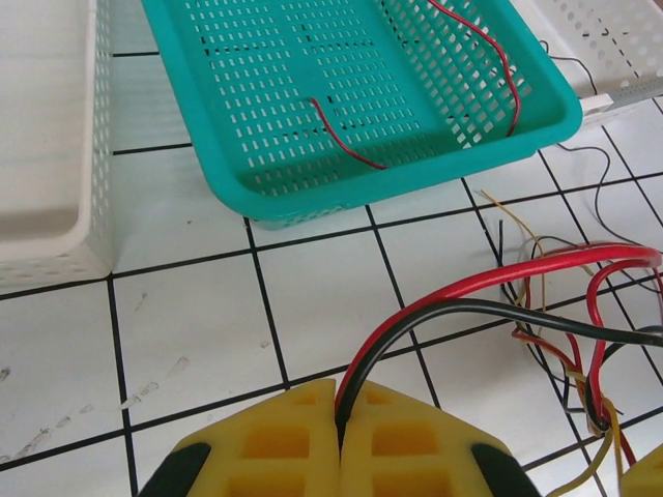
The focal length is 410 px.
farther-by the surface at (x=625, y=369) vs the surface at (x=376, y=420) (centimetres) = 26.1
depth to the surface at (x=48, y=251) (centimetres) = 19.7
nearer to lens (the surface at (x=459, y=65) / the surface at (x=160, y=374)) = surface at (x=160, y=374)
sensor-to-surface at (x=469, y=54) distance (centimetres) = 34.1
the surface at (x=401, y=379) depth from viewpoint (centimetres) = 29.2
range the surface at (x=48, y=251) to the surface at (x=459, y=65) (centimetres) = 33.4
